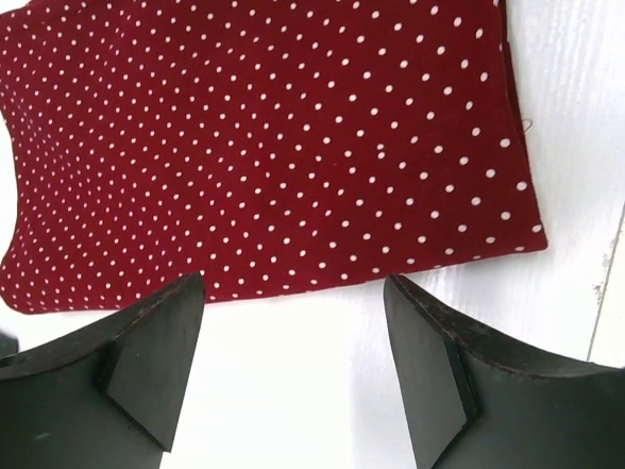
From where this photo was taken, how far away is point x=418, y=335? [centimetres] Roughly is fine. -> 10 centimetres.
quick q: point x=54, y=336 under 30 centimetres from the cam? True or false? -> False.
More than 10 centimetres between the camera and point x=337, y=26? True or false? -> True.
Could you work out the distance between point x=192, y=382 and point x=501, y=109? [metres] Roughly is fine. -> 0.26 metres.
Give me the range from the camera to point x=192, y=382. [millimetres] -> 299 millimetres.
